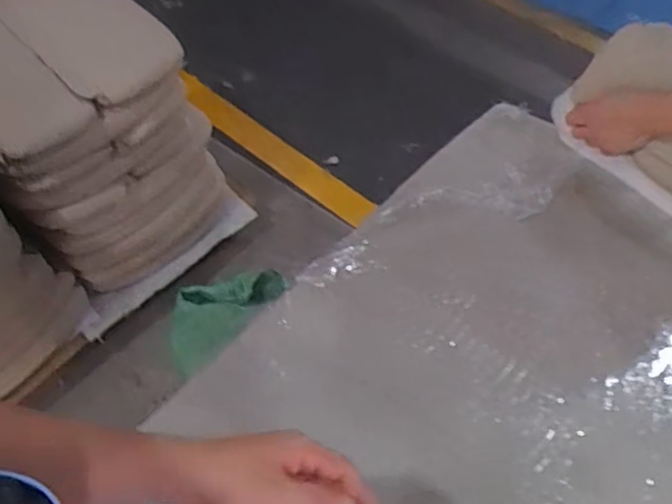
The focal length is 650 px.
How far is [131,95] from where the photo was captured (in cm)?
128.2

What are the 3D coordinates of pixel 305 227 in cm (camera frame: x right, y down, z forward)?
(-9.2, -7.4, 195.8)

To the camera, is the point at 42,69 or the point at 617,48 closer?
the point at 617,48

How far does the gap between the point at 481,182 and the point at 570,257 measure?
17.0 centimetres

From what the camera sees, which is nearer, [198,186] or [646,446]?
[646,446]

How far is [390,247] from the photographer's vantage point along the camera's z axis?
0.930 metres

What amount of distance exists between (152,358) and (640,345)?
118.2 centimetres

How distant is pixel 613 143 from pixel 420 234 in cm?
33.4

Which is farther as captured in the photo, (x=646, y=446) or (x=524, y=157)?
(x=524, y=157)

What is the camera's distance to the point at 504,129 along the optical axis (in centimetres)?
108.5

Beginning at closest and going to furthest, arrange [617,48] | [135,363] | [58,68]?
[617,48] < [58,68] < [135,363]

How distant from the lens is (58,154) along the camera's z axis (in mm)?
1266

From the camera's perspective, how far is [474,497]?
736 millimetres

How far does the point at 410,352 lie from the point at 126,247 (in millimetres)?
919

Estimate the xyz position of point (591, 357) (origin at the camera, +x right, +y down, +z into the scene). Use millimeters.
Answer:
(335, 138, 847)

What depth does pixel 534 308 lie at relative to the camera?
0.878 meters

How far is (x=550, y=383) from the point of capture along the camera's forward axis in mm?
824

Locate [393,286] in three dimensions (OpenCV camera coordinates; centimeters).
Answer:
(7.9, 4.8, 89.4)

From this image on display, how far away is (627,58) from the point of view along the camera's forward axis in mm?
978

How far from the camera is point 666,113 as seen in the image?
2.926 ft

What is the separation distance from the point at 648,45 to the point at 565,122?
160 mm

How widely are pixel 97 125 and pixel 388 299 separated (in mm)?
755

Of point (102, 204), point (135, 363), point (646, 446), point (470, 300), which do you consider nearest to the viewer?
point (646, 446)
